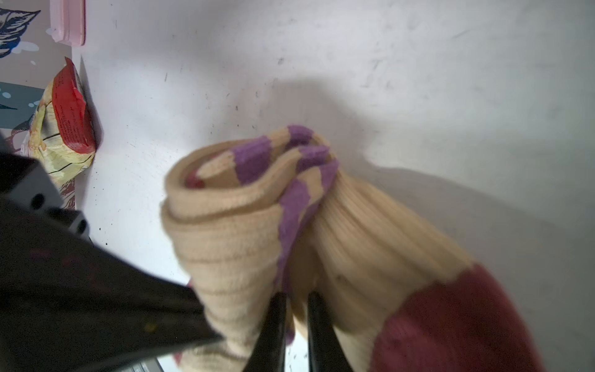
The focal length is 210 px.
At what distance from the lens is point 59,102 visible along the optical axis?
0.328m

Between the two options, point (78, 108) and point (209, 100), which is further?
point (78, 108)

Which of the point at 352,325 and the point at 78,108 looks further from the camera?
the point at 78,108

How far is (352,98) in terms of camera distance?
85 mm

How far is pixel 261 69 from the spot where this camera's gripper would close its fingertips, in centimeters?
11.2

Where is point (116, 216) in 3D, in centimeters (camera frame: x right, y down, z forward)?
(-25.4, 4.4, 29.4)

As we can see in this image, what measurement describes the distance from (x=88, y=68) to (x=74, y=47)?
10.6 cm

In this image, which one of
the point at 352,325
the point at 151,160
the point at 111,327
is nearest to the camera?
the point at 111,327

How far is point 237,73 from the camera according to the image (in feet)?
0.413

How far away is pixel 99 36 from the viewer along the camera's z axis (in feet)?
0.991

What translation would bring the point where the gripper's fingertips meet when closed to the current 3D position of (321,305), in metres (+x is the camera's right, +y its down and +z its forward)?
(0.011, -0.005, -0.012)

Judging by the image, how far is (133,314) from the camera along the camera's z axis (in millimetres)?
62

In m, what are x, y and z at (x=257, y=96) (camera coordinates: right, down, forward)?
(-0.022, -0.046, 0.117)

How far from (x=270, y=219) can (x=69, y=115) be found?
17.69 inches

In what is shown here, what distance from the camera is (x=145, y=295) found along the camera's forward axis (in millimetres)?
65

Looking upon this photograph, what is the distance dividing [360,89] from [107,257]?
0.336ft

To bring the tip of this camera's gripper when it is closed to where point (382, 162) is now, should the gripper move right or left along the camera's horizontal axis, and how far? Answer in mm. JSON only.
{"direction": "right", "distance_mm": 35}

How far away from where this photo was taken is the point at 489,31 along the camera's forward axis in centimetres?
6.1

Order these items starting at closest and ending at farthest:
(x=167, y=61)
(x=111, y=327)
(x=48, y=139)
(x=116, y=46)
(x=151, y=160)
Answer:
(x=111, y=327)
(x=167, y=61)
(x=151, y=160)
(x=116, y=46)
(x=48, y=139)

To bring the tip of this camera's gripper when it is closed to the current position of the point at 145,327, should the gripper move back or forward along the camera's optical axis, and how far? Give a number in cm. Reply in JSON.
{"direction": "back", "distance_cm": 3.2}

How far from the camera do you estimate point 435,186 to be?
0.072m

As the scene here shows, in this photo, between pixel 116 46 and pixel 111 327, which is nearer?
pixel 111 327

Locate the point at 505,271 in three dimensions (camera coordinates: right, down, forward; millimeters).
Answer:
(65, 26, 65)

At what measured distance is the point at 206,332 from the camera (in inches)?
2.86

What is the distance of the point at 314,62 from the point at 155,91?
0.172 m

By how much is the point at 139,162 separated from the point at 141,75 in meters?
0.083

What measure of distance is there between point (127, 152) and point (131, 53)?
0.101m
